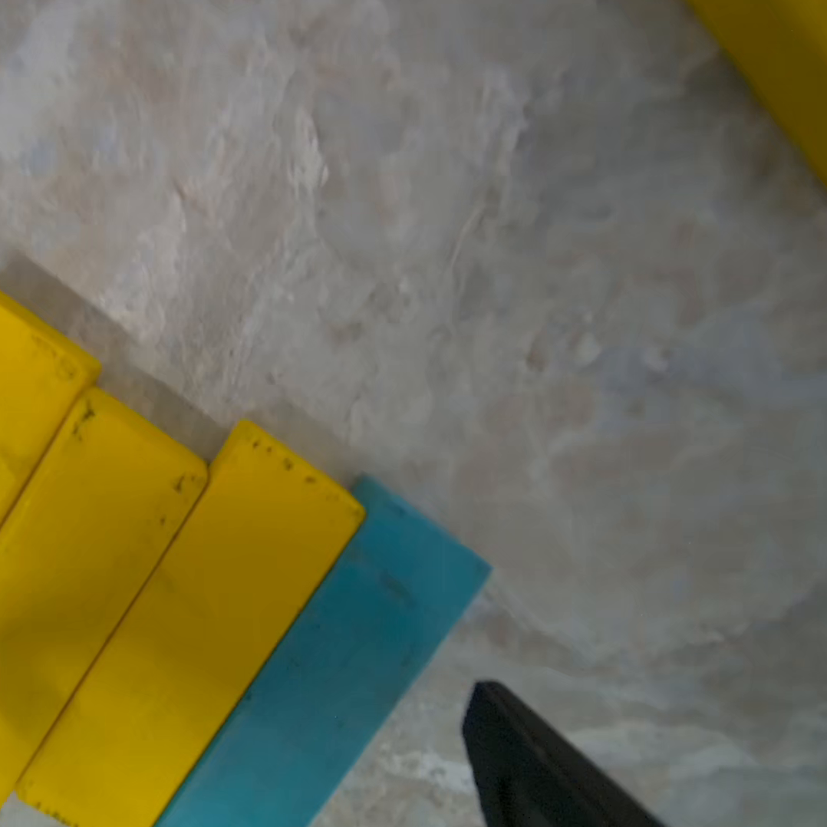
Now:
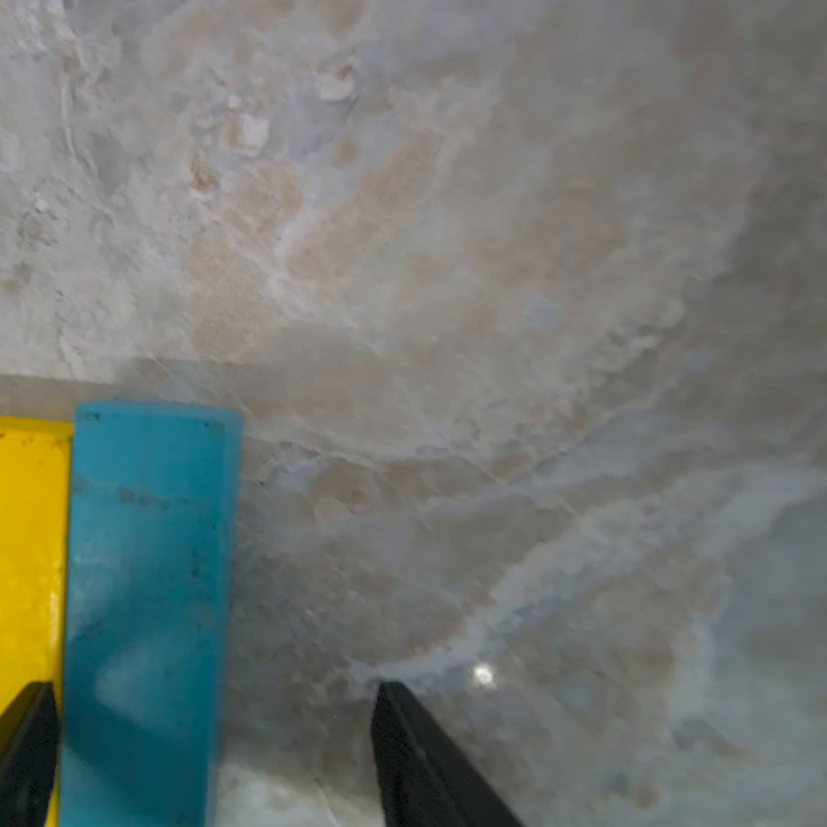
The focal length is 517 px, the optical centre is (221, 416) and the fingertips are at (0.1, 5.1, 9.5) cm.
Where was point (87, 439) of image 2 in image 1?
[381, 524]
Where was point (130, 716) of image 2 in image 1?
[285, 742]
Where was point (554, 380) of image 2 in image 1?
[658, 632]
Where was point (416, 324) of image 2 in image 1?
[605, 550]
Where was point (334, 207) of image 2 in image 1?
[605, 440]
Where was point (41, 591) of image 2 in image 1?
[270, 617]
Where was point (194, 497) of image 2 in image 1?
[436, 609]
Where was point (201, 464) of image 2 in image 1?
[455, 590]
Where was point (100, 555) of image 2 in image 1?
[338, 614]
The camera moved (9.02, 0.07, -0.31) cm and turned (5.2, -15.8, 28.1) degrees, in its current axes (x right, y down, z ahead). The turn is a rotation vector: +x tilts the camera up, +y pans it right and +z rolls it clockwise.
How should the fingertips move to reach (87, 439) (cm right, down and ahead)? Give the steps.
In image 1: (381, 524)
Lens distortion: small
Without the rotation = (381, 524) rotated by (-5.2, 15.8, -28.1) degrees = (608, 450)
Shift in x = 608 − 87 = 521 px
Pixels from centre = 608 − 221 = 387 px
Depth = (focal length × move right − pixels from centre × move ahead) ÷ shift = (517 × 9.02 − 387 × (-0.31)) ÷ 521 = (4663.34 − (-119.97)) ÷ 521 = 4783.31 ÷ 521 = 9.2 cm
Right of the camera = (x − centre x) × depth ÷ focal length = (87 − 221) × 9.2 ÷ 517 = -2.4 cm
Down from the camera = (y − centre y) × depth ÷ focal length = (439 − 416) × 9.2 ÷ 517 = 0.4 cm
From the fingertips = (right, down, depth) − fingertips = (-2.4, 0.4, 9.2) − (0.1, 5.1, 9.5) = (-2.5, -4.7, -0.3) cm
If I closed now, would that point be between the fingertips? no
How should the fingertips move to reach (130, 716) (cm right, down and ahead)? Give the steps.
In image 1: (285, 742)
Lens distortion: small
Without the rotation = (285, 742) rotated by (-5.2, 15.8, -28.1) degrees = (638, 736)
Shift in x = 638 − 130 = 508 px
Pixels from centre = 638 − 221 = 417 px
Depth = (focal length × move right − pixels from centre × move ahead) ÷ shift = (517 × 9.02 − 417 × (-0.31)) ÷ 508 = (4663.34 − (-129.27)) ÷ 508 = 4792.61 ÷ 508 = 9.4 cm
Right of the camera ≈ -1.7 cm
Down from the camera ≈ 5.1 cm
From the fingertips = (right, down, depth) − fingertips = (-1.7, 5.1, 9.4) − (0.1, 5.1, 9.5) = (-1.8, 0.0, -0.1) cm
If I closed now, would that point be between the fingertips? yes
